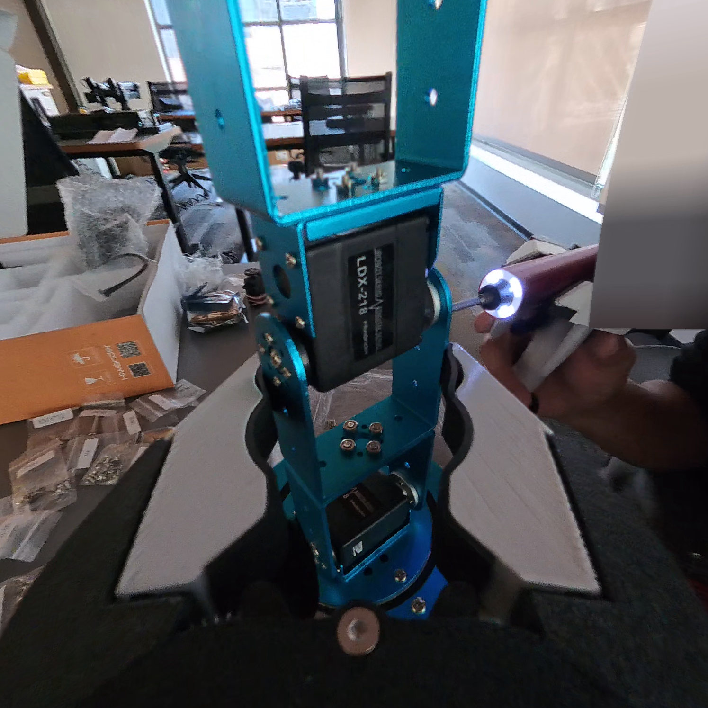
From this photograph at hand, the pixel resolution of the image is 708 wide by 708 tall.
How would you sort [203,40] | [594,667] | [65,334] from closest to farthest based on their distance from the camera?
[594,667] < [203,40] < [65,334]

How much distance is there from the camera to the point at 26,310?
42.1 centimetres

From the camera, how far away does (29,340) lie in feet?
1.123

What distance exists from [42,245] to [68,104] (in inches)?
251.29

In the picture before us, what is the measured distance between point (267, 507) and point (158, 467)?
2.8 cm

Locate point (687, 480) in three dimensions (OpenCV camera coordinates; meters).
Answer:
(0.380, 0.146, 0.413)

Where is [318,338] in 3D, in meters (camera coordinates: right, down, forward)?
(-0.009, -0.003, 0.096)

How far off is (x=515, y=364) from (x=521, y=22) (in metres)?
3.700

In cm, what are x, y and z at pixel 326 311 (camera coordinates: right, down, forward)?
(-0.7, -0.9, 9.4)

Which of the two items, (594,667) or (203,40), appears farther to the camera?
(203,40)

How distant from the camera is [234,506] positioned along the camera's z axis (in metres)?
0.072

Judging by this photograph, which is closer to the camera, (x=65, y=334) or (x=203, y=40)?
(x=203, y=40)

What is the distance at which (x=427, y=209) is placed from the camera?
0.336 feet

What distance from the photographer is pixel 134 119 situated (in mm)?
2423

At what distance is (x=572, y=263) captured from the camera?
0.173m

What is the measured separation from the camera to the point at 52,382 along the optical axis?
367 millimetres

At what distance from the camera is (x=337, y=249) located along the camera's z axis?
89 millimetres

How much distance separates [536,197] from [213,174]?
3.097 metres

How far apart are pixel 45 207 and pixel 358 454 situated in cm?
245.7

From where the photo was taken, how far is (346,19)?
5.162m

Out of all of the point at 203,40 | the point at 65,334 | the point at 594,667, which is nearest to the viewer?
the point at 594,667

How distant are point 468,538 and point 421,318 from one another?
0.066 metres
